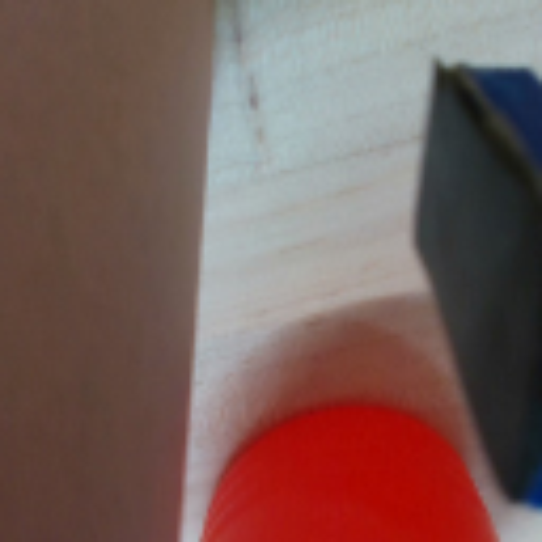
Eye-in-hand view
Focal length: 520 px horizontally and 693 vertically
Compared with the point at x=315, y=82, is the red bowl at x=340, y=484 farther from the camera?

Yep.

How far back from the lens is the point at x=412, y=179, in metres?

Roughly 0.120 m.

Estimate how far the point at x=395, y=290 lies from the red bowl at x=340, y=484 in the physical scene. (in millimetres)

Roughly 40 mm.

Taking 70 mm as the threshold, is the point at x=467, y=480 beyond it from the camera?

Yep.

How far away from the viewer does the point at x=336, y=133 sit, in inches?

Roughly 4.5 in.

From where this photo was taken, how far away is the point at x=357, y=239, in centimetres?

Roughly 12.7 cm.

